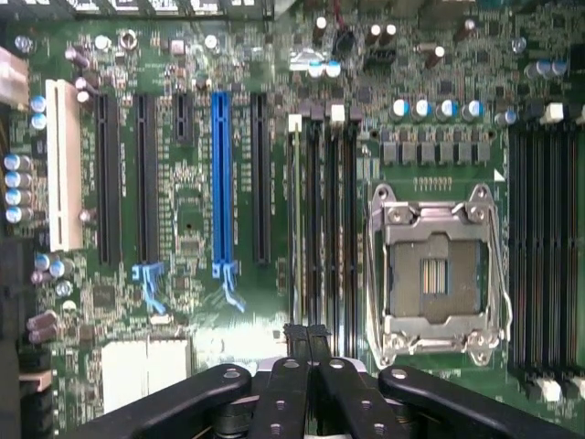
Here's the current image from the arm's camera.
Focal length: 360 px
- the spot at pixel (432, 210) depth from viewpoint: 197 mm
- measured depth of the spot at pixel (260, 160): 195 mm
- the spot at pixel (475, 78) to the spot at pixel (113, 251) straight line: 223 mm
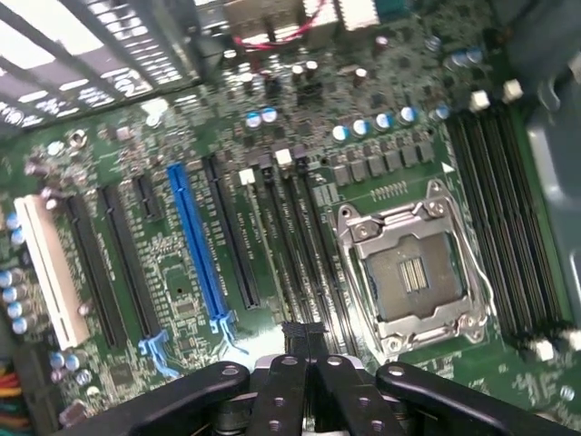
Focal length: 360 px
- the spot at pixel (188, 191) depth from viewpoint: 202 mm
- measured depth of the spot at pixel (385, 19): 210 mm
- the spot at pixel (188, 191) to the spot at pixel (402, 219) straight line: 124 mm
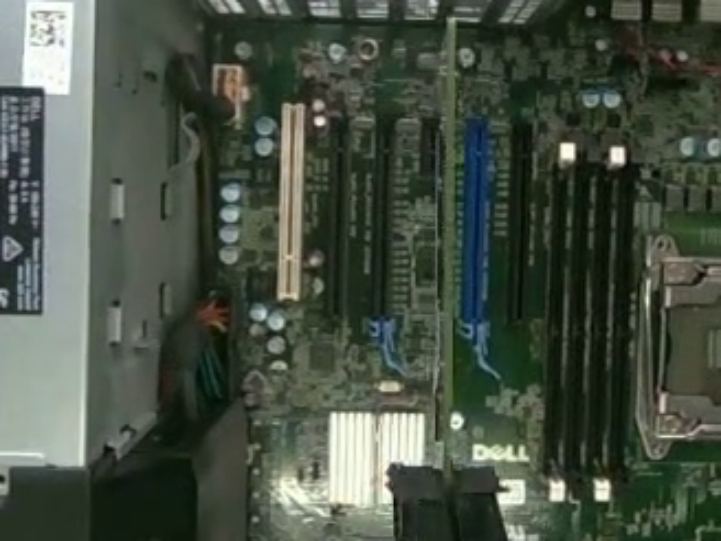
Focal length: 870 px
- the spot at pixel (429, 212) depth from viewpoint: 392 mm
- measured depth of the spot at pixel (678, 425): 391 mm
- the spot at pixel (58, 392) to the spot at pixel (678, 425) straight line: 271 mm
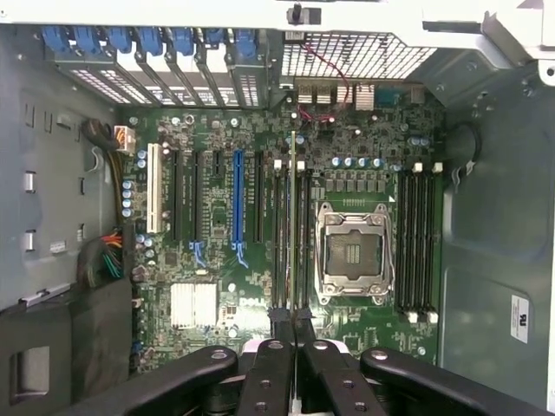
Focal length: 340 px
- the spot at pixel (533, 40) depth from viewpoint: 198 mm
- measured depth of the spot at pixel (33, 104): 221 mm
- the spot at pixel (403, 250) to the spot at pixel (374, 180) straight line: 77 mm
